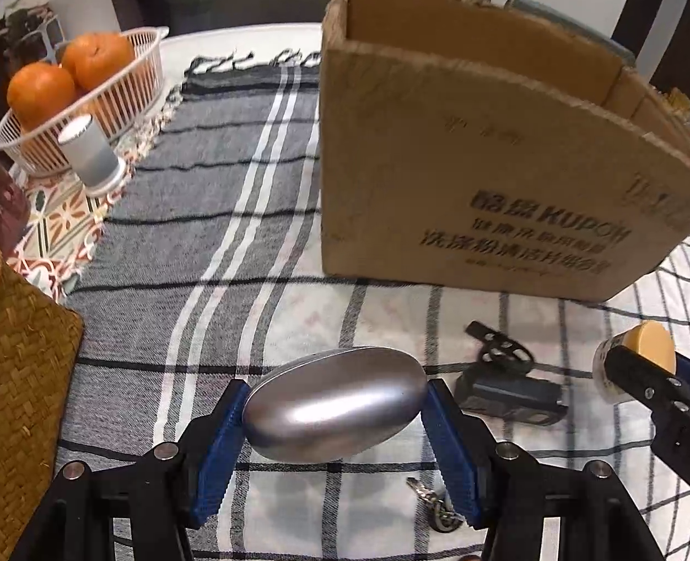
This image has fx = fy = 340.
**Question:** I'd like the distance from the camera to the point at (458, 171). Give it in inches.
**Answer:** 5.0in from the camera.

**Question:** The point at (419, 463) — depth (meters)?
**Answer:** 0.167m, roughly.

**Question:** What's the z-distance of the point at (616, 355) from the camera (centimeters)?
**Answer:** 12.0cm from the camera.

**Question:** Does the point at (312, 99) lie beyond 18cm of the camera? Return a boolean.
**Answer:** True

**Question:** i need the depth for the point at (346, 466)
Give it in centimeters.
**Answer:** About 16.5cm from the camera.

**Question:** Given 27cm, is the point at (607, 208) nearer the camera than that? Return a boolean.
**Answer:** True

